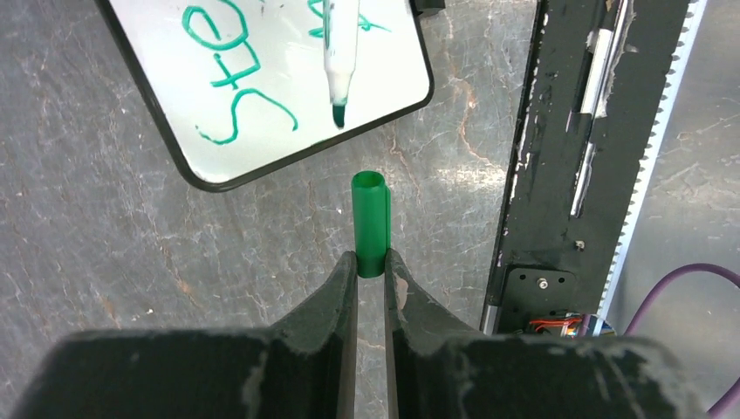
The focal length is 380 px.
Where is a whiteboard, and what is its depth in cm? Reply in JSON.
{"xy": [224, 56], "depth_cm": 21.5}
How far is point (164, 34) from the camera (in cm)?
19.6
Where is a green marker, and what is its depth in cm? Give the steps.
Location: (371, 192)
Endpoints: (354, 225), (389, 223)
Size in pixels = sqrt((389 - 354)^2 + (225 - 223)^2) = 35 px
Actual size ≈ 1.2 cm
Distance = focal length * actual size / size in pixels = 380 * 1.2 / 35 = 13.0 cm
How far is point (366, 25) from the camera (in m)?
0.271
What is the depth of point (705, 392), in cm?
43.4
